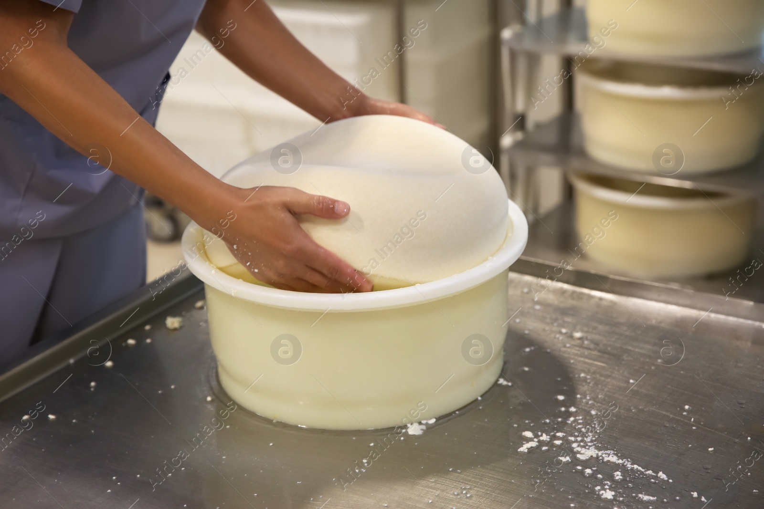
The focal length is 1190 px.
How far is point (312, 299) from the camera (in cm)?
123.4
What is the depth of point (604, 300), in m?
1.556
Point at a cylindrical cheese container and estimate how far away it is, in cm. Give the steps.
Position in the image: (660, 226)
Opposite edges: (576, 216), (750, 239)
Apparent size = sqrt((750 - 576)^2 + (239 - 216)^2) = 176 px
True size: about 34.2 cm
Depth = focal length * true size / apparent size = 1190 * 34.2 / 176 = 231.2 cm
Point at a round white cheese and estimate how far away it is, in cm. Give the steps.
Position in the image: (387, 198)
Opposite edges: (227, 172), (506, 216)
Apparent size = sqrt((506 - 227)^2 + (216 - 172)^2) = 282 px
True size: about 30.9 cm
Depth = focal length * true size / apparent size = 1190 * 30.9 / 282 = 130.4 cm
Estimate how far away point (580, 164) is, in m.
2.364
